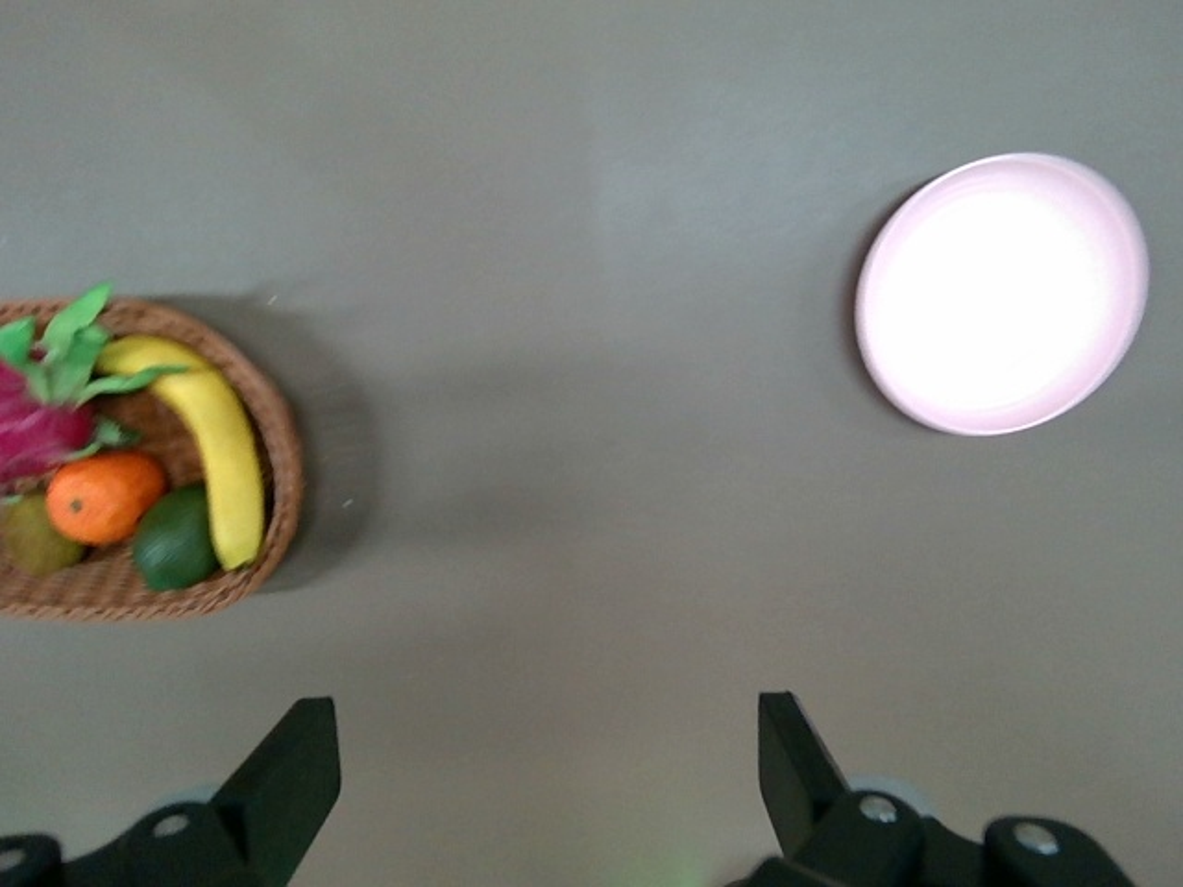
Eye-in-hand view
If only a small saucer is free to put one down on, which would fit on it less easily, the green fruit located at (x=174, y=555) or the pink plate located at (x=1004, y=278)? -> The pink plate.
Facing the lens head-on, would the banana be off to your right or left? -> Right.
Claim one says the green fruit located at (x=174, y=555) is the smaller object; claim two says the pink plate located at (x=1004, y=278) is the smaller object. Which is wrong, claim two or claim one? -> Claim two.
